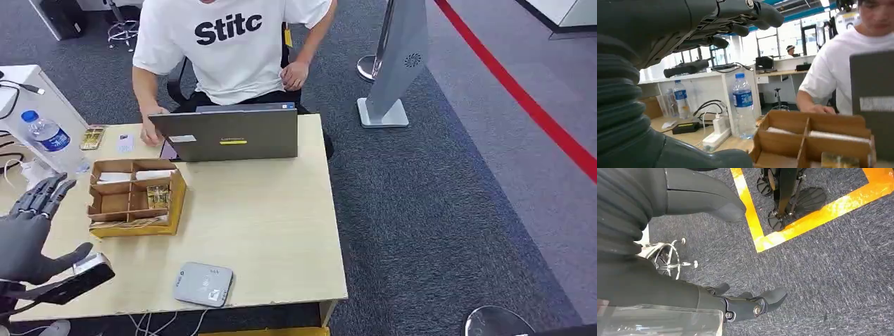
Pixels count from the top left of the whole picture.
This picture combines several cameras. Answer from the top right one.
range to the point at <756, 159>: 33 cm.
